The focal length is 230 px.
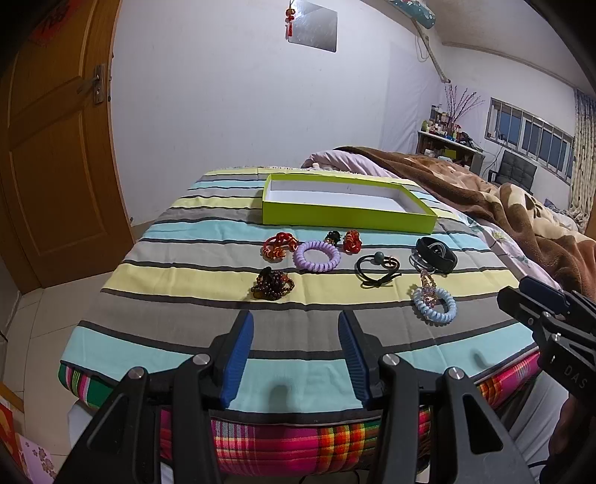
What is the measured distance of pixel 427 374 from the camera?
71 mm

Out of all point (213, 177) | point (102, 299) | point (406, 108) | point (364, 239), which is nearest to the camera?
point (102, 299)

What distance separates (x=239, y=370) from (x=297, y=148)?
160.3 cm

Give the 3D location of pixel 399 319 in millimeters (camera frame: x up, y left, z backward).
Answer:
(-59, -97, -191)

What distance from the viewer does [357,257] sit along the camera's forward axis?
271 millimetres

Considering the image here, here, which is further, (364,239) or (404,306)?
(364,239)

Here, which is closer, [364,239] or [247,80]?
[364,239]

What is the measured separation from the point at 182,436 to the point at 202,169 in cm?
142.3

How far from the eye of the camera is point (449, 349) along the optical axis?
0.158m

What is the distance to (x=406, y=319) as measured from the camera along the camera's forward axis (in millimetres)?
190

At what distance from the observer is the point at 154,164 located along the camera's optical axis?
1062 millimetres

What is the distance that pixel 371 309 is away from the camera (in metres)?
0.201

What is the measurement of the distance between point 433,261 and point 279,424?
0.255 metres

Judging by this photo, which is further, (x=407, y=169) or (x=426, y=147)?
(x=426, y=147)

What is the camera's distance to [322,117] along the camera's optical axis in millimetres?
1422

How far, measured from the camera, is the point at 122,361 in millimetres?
131

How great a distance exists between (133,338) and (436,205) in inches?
22.98

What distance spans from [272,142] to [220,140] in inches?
13.72

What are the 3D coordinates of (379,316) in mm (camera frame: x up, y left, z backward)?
(-55, -77, -195)

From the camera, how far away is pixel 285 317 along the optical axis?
0.622 feet

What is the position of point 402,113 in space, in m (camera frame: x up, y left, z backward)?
(1.410, -1.070, -1.751)

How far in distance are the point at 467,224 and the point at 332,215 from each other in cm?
46.9

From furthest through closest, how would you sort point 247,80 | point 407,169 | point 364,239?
point 247,80 > point 407,169 > point 364,239
